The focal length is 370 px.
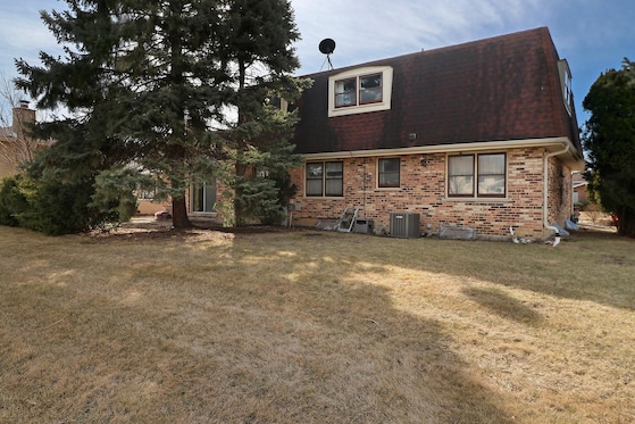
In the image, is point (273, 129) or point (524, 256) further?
point (273, 129)

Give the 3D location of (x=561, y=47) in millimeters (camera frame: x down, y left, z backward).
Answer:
(-5663, -8405, -12260)

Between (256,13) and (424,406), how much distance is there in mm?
10742

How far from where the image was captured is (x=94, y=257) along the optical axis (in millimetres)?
7222

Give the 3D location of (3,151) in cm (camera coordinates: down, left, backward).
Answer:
(-310, 1607, -1982)

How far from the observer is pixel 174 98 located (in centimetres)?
889

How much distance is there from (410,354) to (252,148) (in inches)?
350

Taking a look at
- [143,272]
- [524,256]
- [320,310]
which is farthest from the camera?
[524,256]

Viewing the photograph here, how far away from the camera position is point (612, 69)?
39.5 ft

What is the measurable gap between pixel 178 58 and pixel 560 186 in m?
12.9

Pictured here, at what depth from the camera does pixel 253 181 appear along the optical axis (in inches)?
417

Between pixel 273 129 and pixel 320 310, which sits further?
pixel 273 129

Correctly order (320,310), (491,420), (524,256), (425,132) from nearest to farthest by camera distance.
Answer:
1. (491,420)
2. (320,310)
3. (524,256)
4. (425,132)

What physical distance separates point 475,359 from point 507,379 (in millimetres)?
326

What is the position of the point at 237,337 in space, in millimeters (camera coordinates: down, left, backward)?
(1201, 759, -3633)

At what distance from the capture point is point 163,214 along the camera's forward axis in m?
17.2

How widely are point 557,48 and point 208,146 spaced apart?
11.7 metres

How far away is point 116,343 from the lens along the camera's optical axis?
3483 mm

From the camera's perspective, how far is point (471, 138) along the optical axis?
1074 centimetres

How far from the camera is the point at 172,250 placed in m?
7.91

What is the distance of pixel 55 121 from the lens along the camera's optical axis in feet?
32.2

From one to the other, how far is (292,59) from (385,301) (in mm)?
9195

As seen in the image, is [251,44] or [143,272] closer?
[143,272]
